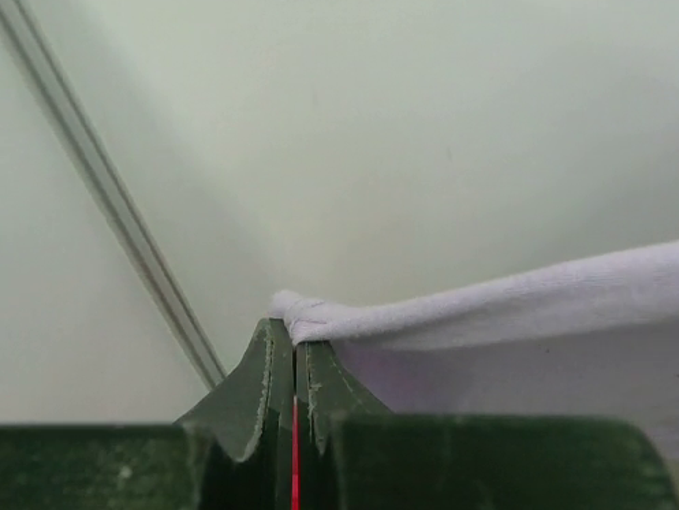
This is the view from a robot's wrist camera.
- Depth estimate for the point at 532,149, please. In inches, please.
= 22.9
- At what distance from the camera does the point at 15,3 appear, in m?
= 0.508
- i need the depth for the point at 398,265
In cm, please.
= 68.7
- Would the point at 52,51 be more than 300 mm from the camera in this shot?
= Yes
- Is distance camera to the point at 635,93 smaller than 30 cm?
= No
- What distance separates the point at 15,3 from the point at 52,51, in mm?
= 53
